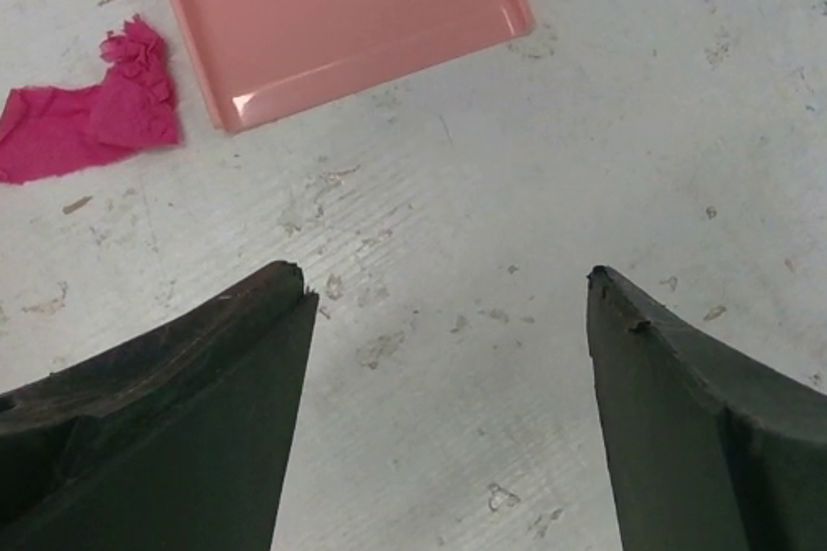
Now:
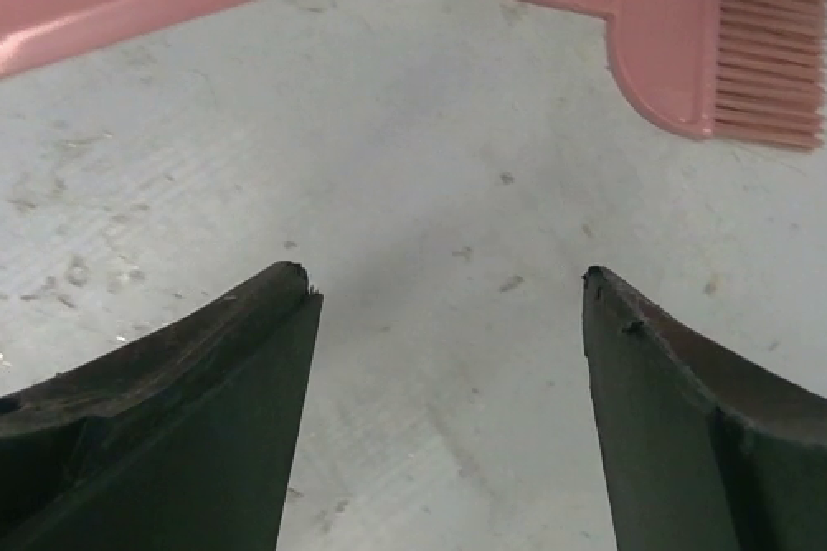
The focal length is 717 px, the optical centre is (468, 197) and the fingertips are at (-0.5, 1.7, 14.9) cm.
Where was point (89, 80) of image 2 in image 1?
[346, 120]
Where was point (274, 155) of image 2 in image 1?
[499, 188]
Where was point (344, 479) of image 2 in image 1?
[558, 488]
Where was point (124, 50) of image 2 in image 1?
[374, 94]
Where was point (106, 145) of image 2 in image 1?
[358, 177]
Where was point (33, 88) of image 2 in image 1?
[302, 127]
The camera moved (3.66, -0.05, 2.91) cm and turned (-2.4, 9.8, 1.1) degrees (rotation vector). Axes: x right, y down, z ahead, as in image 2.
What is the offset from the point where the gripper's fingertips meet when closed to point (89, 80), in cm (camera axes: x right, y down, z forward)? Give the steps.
In image 1: (346, 120)
Lens distortion: small
Corrected for the turn = (346, 120) rotated by (2.4, -9.8, -1.1) degrees = (212, 89)
Shift in x = 212 - 89 = 123 px
Pixels from centre = 212 - 468 = -256 px
Depth = (focal length × move right - pixels from centre × move ahead) / shift = (717 × 3.66 - (-256) × 2.91) / 123 = (2624.22 - (-744.96)) / 123 = 3369.18 / 123 = 27.4 cm
Right of the camera = (x - centre x) × depth / focal length = (89 - 468) × 27.4 / 717 = -14.5 cm
Down from the camera = (y - centre y) × depth / focal length = (80 - 197) × 27.4 / 717 = -4.5 cm
From the fingertips = (right, down, depth) - fingertips = (-14.5, -4.5, 27.4) - (-0.5, 1.7, 14.9) = (-14.0, -6.2, 12.5) cm
If I closed now, would that point be between the fingertips? no
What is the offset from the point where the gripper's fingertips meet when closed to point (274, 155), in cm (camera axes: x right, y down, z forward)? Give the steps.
In image 1: (499, 188)
Lens distortion: small
Corrected for the turn = (499, 188) rotated by (2.4, -9.8, -1.1) degrees = (375, 158)
Shift in x = 375 - 274 = 101 px
Pixels from centre = 375 - 468 = -93 px
Depth = (focal length × move right - pixels from centre × move ahead) / shift = (717 × 3.66 - (-93) × 2.91) / 101 = (2624.22 - (-270.63)) / 101 = 2894.85 / 101 = 28.7 cm
Right of the camera = (x - centre x) × depth / focal length = (274 - 468) × 28.7 / 717 = -7.8 cm
Down from the camera = (y - centre y) × depth / focal length = (155 - 197) × 28.7 / 717 = -1.7 cm
From the fingertips = (right, down, depth) - fingertips = (-7.8, -1.7, 28.7) - (-0.5, 1.7, 14.9) = (-7.3, -3.4, 13.8) cm
If I closed now, would that point be between the fingertips? no
